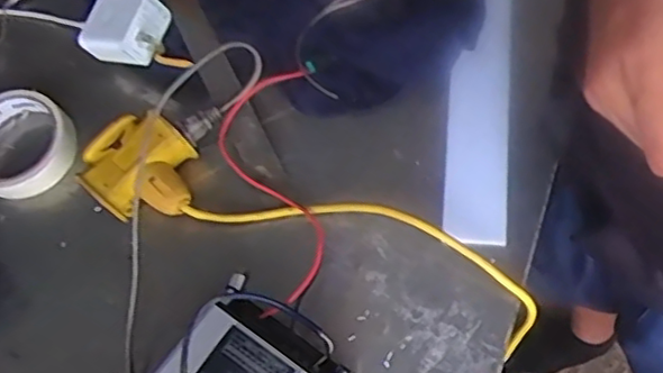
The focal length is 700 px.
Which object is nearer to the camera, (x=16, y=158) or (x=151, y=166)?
(x=151, y=166)

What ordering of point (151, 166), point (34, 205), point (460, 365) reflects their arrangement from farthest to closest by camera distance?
point (34, 205), point (151, 166), point (460, 365)

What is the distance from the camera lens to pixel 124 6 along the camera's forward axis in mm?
626

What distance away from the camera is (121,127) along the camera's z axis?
1.913ft

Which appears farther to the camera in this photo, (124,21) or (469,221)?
(124,21)

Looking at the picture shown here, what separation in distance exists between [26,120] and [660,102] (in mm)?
597

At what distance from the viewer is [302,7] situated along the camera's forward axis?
2.051 ft

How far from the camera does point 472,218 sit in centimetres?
53.7

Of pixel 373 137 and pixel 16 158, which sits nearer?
pixel 373 137

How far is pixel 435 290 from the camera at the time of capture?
0.52m

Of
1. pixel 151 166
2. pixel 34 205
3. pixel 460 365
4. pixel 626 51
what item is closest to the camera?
pixel 626 51

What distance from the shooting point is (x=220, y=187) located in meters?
0.61

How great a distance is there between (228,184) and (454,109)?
0.664 feet

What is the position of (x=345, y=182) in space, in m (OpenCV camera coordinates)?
(0.012, -0.003, 0.579)

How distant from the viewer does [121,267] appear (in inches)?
23.23

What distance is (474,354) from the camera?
19.54 inches

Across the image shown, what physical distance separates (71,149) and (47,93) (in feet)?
0.19

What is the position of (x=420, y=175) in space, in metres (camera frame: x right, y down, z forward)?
(0.076, -0.009, 0.584)

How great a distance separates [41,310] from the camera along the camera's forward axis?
57.5 cm

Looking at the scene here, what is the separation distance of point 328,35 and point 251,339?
274 mm

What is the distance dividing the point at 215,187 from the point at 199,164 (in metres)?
0.02

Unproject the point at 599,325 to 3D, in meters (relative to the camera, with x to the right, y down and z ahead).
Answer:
(0.452, 0.234, 1.121)

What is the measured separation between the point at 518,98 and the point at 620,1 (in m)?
0.31
